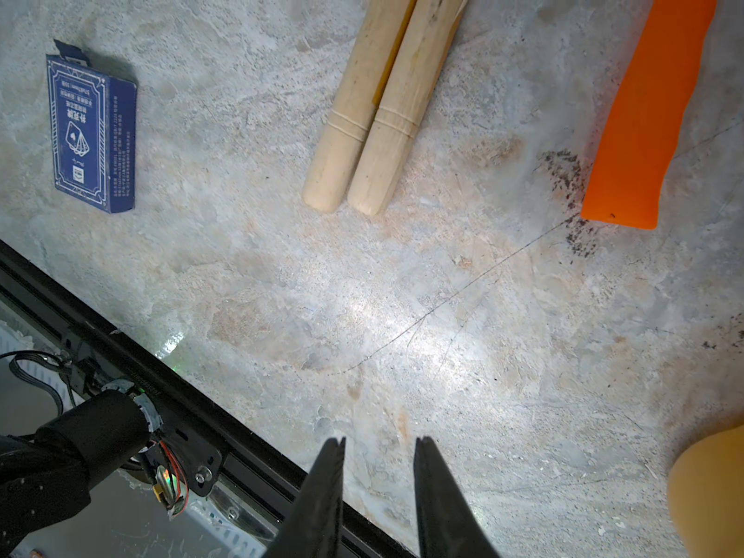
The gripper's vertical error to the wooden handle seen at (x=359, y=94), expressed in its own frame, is 3.7 inches up.
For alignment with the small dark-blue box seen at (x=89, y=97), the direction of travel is left.
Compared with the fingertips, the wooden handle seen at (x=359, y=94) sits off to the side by 0.3 inches to the left.
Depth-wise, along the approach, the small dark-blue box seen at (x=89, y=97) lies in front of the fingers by 7.2 inches.
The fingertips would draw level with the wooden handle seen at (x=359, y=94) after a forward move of 4.8 inches.
